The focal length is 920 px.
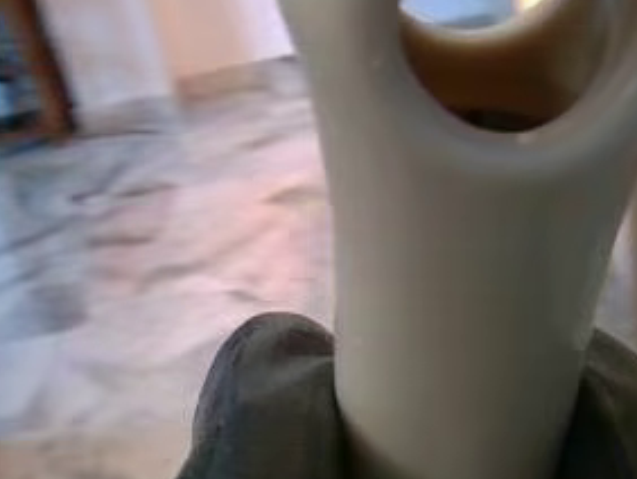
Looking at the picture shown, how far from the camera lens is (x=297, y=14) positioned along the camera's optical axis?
2.49 inches

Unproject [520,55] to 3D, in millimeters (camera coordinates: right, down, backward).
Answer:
(14, -13, -65)

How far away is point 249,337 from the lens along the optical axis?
89 millimetres

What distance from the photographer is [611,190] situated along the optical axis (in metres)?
0.063

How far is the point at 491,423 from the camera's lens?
0.232ft

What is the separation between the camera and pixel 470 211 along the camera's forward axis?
6.2 centimetres

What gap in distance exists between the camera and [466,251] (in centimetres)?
6.3

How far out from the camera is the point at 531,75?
6.5 centimetres

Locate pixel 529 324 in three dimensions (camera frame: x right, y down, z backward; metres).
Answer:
(0.015, 0.006, -0.066)

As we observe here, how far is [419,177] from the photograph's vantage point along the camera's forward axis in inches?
2.45

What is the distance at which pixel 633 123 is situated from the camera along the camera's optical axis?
62 mm

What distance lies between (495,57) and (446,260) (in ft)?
0.049

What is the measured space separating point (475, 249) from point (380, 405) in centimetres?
1.7

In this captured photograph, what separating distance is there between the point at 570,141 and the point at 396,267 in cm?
1.5

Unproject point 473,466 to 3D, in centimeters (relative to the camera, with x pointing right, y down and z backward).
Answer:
(1.3, 1.9, -7.3)
